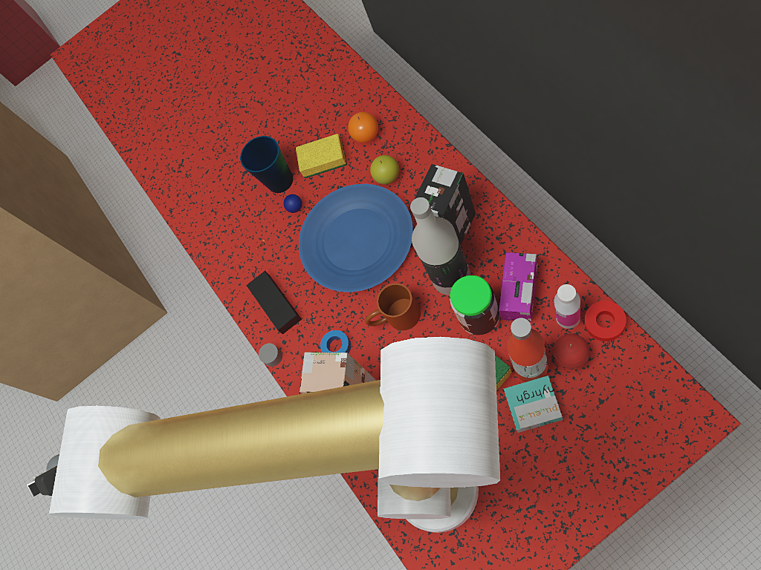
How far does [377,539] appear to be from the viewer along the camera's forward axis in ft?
6.46

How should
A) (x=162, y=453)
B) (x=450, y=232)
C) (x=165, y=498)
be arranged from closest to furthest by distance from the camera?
(x=162, y=453) < (x=450, y=232) < (x=165, y=498)

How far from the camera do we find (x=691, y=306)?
1868mm

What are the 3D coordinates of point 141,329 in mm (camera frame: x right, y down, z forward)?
(-787, 148, 2384)

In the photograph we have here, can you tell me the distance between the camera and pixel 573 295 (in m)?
1.20

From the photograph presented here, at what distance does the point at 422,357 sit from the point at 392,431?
7.0 centimetres

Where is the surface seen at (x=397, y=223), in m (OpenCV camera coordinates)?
(0.034, -0.126, 1.469)

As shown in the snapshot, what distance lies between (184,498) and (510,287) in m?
1.33

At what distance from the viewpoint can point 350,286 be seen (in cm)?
143.9

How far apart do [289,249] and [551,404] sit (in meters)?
0.63

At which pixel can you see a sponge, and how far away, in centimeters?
(321,156), 154.8 centimeters

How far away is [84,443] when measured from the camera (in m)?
0.82

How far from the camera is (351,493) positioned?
6.673 ft

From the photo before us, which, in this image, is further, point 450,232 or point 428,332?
point 428,332

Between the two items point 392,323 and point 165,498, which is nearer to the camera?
point 392,323

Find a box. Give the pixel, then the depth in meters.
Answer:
[449,197], 1.286 meters

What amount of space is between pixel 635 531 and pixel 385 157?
113.3 centimetres

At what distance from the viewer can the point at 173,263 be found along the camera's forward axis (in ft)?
8.12

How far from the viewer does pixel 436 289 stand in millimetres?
1399
